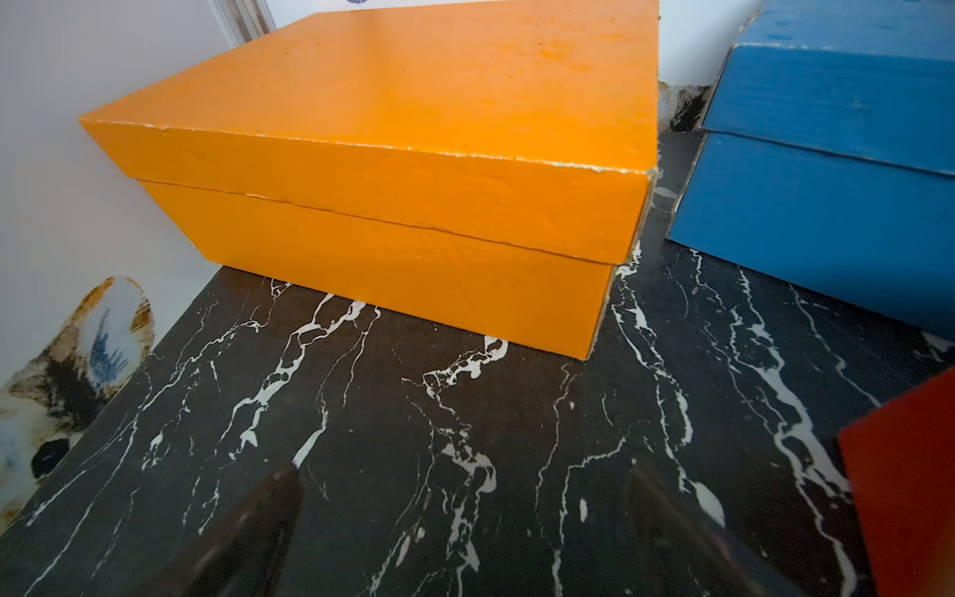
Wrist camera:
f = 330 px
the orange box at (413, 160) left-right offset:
Left by 2.3 cm.
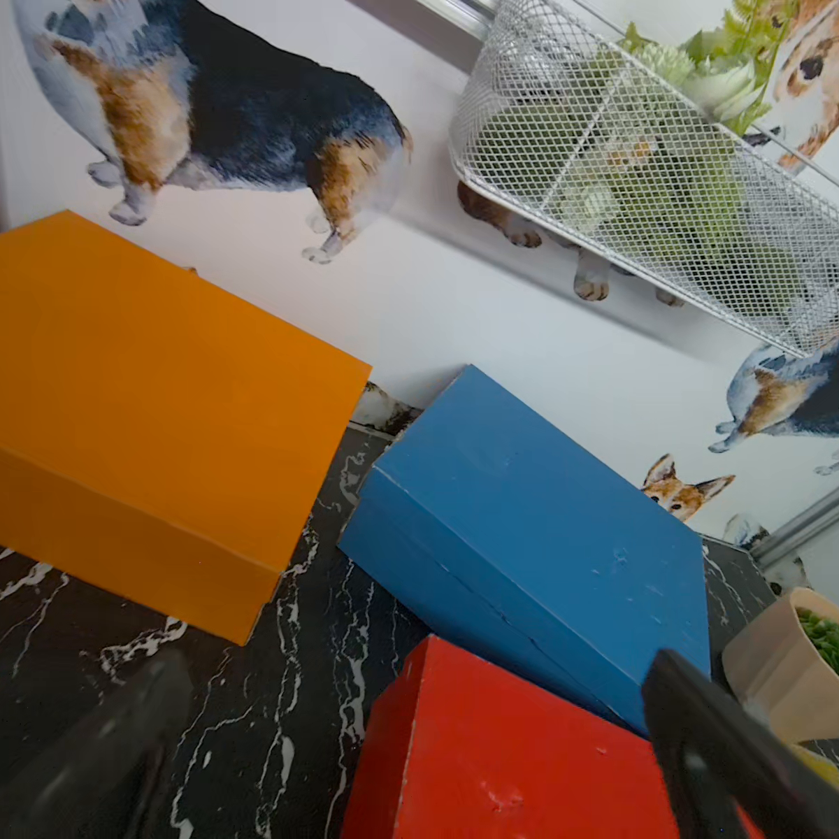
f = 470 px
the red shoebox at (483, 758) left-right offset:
Right by 3.8 cm.
